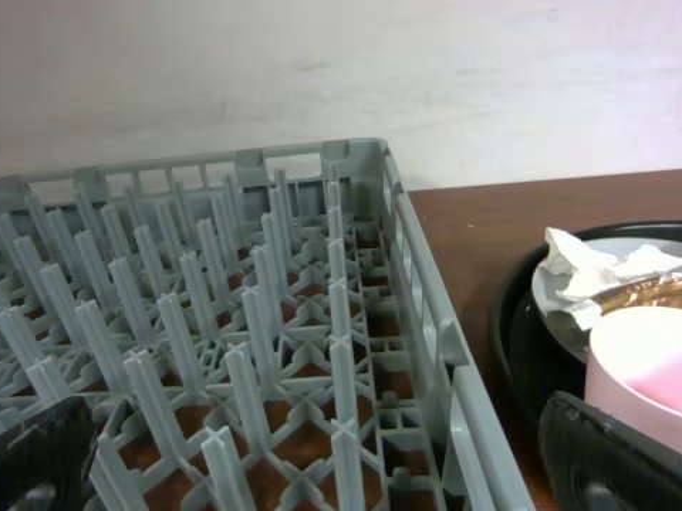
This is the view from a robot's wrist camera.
If you stretched a string from the point at (297,477) straight to the point at (30,124), how long would it be? Answer in metres. Answer in JSON. Answer: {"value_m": 0.579}
The point at (299,338) and the point at (43,192): how much farther off is the second one? Answer in metres. Answer in JSON. Answer: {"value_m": 0.166}
How far away from the viewer does the point at (30,124) sit? Answer in metres. Answer in JSON. Answer: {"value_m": 0.577}
Depth of the point at (297,477) from the viewer? Answer in metres. Answer in JSON. Answer: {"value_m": 0.250}
